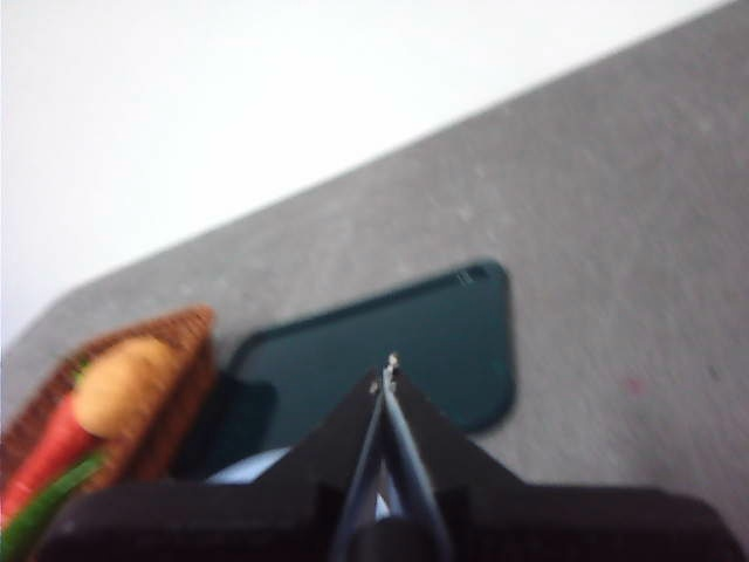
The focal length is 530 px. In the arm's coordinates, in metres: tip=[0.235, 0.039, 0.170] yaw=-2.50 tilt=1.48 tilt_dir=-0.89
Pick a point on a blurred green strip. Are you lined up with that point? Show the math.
Blurred green strip: at (47, 505)
Going straight down, the gripper lands: below the picture
Offset right in the picture ≈ -0.326 m
Offset up in the picture ≈ 0.176 m
Picture right, in the arm's axes = (cos(yaw), sin(yaw)) = (cos(-2.50), sin(-2.50)) = (-0.801, -0.598)
Picture up, in the arm's axes = (-sin(yaw), cos(yaw)) = (0.598, -0.801)
Move = offset right · picture right + offset up · picture up = -0.326 · (-0.801, -0.598) + 0.176 · (0.598, -0.801) = (0.366, 0.054) m
Goal = tip + move = (0.235, 0.039) + (0.366, 0.054) = (0.601, 0.093) m
Distance to move = √(0.366² + 0.054²) = 0.370 m
Lined up (within 0.02 m)? 0.370 ≥ 0.02, so no
